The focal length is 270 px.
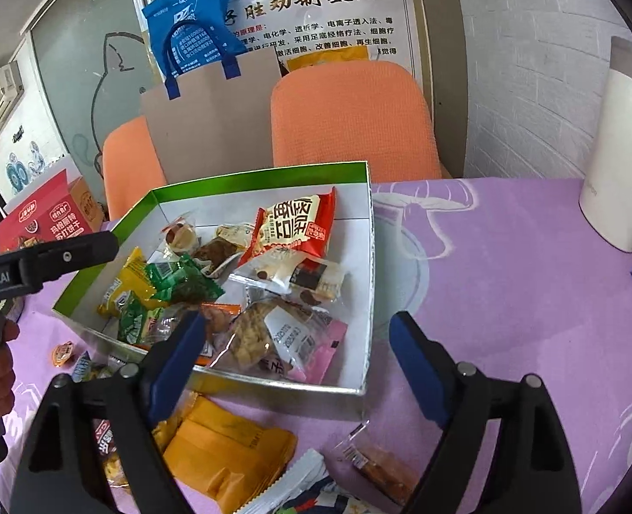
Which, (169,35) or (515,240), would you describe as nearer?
(515,240)

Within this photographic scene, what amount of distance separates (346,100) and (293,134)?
0.452ft

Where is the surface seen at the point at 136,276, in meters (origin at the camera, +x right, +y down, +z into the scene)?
(-0.172, 0.021, 0.214)

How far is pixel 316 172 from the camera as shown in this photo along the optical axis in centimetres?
25.3

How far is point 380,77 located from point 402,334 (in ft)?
1.82

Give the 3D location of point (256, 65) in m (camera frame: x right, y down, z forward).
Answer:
(-0.137, -0.468, 0.520)

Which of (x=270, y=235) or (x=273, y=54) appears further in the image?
(x=273, y=54)

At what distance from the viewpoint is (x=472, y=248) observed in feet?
0.74

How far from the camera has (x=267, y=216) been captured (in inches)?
9.80

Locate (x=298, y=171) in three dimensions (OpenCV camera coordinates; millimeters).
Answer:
(-16, -84, 254)

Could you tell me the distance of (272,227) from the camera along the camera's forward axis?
244 mm

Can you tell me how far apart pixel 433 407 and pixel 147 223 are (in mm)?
348

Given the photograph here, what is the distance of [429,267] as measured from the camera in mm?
220

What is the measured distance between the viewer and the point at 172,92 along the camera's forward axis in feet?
1.76

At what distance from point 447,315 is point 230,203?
0.25 meters

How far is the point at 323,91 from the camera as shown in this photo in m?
0.48

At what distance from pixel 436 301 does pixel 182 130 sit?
729mm

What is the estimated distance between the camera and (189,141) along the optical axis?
2.073 ft

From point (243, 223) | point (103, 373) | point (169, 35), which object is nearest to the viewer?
point (103, 373)

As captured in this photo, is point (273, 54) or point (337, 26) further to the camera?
point (337, 26)

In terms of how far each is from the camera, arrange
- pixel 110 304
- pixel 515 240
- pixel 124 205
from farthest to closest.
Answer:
1. pixel 124 205
2. pixel 515 240
3. pixel 110 304

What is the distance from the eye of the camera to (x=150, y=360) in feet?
0.23

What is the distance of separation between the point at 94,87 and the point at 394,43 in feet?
4.15
